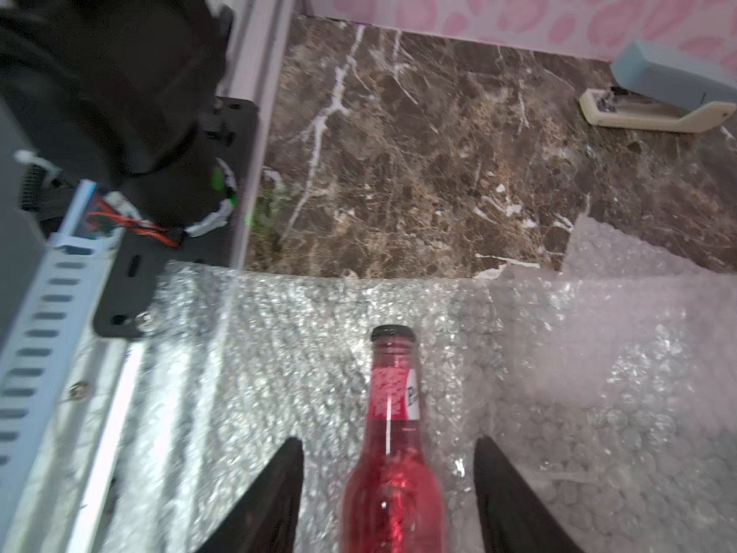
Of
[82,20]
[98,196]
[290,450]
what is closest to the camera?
[290,450]

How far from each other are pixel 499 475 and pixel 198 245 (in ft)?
0.739

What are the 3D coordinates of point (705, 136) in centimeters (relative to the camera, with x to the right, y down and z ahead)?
(38.5, -15.0, 32.9)

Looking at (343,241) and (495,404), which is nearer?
(495,404)

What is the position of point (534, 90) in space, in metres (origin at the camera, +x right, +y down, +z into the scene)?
(0.185, -0.192, 0.333)

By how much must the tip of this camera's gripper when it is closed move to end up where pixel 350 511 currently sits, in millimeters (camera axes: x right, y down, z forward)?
(-15, 56, 56)

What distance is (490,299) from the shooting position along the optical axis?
23.7 centimetres

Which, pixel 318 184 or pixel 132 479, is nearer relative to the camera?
pixel 132 479

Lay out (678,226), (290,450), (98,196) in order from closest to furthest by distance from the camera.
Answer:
1. (290,450)
2. (98,196)
3. (678,226)

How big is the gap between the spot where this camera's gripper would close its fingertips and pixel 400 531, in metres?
0.073

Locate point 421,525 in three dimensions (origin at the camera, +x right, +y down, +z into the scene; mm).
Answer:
(25, 108, 142)

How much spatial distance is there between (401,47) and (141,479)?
0.414 meters

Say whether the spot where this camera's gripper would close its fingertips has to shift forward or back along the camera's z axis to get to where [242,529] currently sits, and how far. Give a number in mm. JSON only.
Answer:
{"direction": "back", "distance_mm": 32}

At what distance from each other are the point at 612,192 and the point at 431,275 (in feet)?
0.682

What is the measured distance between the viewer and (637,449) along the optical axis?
0.204 metres

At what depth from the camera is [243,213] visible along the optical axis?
0.825ft

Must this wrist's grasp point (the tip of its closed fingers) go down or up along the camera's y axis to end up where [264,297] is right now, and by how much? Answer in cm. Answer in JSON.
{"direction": "up", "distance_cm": 3.7}

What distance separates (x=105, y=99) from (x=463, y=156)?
0.840ft

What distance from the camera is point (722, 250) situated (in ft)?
0.891

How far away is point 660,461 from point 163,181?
1.188 ft

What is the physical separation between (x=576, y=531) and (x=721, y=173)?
377mm

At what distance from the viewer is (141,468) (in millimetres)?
186

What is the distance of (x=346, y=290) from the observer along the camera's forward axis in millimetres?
233

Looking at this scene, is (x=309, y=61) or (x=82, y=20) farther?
(x=309, y=61)

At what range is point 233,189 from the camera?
24.2cm

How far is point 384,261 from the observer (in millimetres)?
244

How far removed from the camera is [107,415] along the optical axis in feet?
0.634
